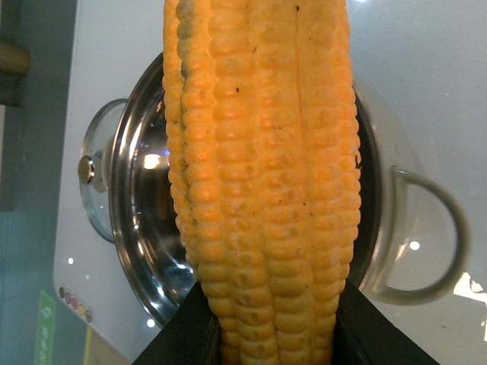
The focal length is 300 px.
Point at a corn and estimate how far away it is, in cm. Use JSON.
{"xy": [262, 140], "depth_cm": 6.3}
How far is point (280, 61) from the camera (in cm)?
6.2
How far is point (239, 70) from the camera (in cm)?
6.2
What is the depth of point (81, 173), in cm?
45.8
